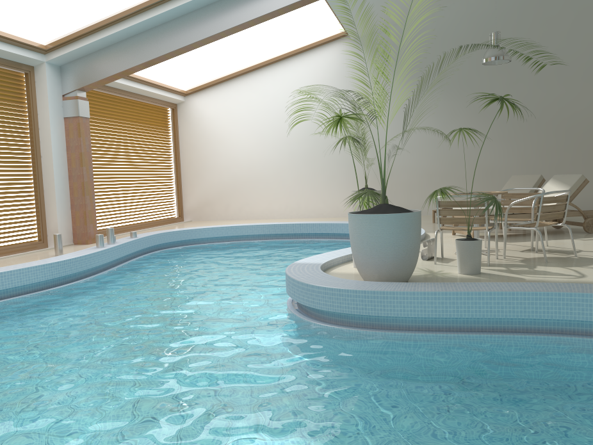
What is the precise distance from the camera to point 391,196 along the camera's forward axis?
13.4 metres

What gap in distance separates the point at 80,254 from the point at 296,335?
4.36 metres

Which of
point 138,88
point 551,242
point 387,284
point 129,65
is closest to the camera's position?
point 387,284

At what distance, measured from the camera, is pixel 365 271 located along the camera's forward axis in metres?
5.07

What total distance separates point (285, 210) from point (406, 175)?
120 inches

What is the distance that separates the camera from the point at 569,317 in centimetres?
414

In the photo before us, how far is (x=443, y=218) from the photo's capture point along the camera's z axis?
6.14 meters

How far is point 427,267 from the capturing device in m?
5.90

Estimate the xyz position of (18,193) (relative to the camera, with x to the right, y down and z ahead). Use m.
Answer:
(-4.57, -0.48, 9.23)

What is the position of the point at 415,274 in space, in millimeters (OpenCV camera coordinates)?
(1162, 505, 5552)

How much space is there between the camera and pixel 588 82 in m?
12.2

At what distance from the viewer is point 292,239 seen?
11.6 meters

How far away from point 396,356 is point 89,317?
10.0ft

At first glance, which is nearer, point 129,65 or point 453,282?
point 453,282

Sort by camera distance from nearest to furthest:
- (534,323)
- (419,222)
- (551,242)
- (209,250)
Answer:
(534,323) < (419,222) < (551,242) < (209,250)

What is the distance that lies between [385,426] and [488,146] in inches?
433

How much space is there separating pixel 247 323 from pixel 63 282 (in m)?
3.52

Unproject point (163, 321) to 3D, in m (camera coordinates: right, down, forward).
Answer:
(-1.20, 0.90, 5.11)

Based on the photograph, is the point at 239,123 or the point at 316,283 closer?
the point at 316,283

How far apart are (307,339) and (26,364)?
6.73 ft

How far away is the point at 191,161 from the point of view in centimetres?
1450

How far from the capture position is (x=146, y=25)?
8.95 metres

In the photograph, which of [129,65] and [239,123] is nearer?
[129,65]
